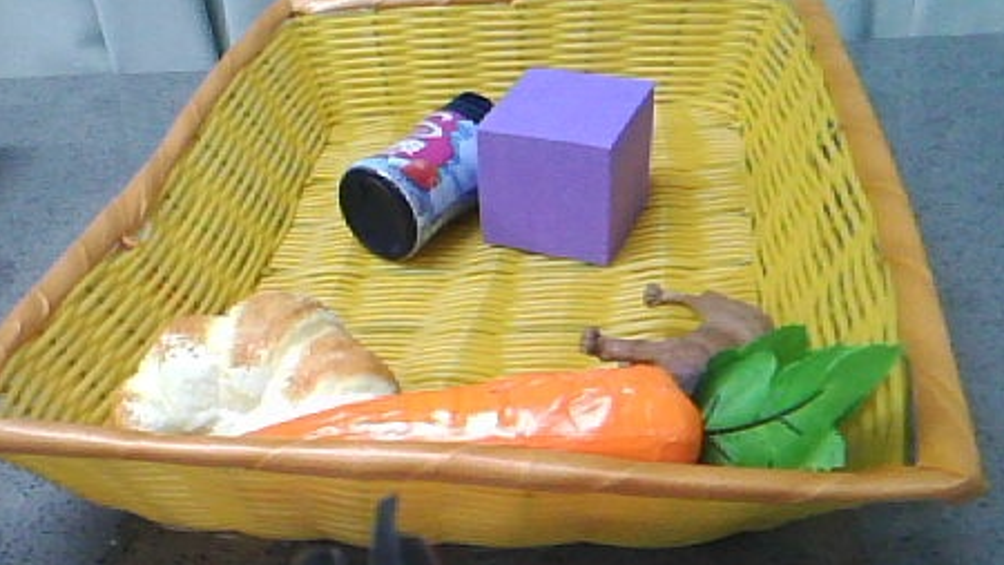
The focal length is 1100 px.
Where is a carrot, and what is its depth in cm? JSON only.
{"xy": [628, 412], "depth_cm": 29.9}
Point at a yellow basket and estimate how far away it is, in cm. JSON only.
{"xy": [782, 208], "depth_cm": 44.9}
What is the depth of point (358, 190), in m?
0.49
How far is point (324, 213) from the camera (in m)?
0.55
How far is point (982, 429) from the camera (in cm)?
37.0
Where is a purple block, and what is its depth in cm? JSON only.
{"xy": [563, 144], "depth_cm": 44.8}
